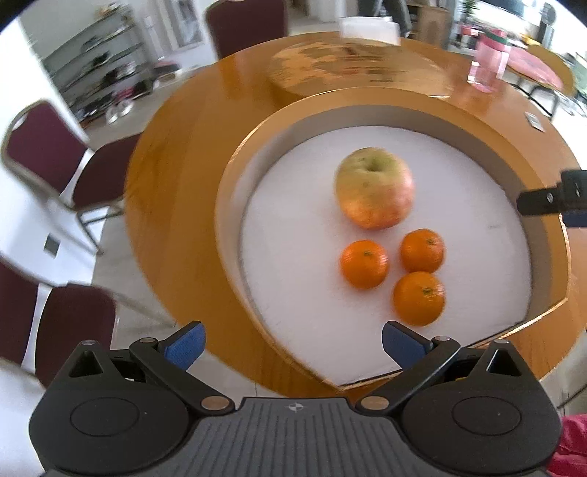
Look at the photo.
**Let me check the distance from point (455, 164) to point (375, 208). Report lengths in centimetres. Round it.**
17

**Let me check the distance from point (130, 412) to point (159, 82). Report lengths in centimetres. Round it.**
304

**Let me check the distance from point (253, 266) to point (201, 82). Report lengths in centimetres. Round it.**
51

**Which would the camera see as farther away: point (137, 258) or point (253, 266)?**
point (137, 258)

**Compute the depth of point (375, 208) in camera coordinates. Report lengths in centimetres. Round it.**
23

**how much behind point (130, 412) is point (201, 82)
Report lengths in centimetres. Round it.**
45

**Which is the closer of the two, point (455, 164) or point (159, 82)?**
point (455, 164)

